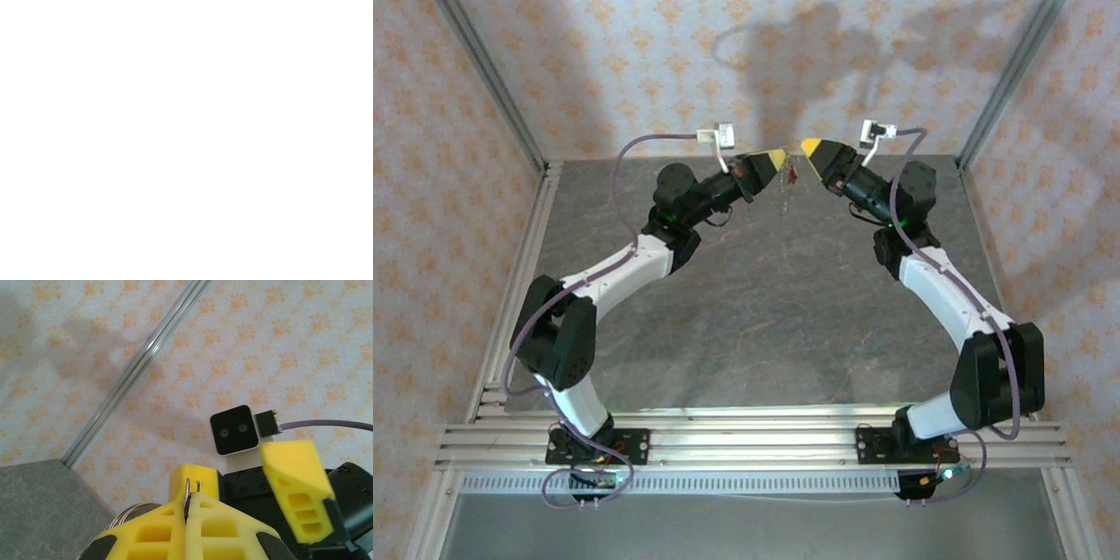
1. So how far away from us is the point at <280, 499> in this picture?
12.2 centimeters
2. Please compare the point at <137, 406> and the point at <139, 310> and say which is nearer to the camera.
the point at <139, 310>
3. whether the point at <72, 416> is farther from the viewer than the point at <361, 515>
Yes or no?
yes
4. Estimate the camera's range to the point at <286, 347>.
63.2 centimeters
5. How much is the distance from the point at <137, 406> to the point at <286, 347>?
46.2 centimeters
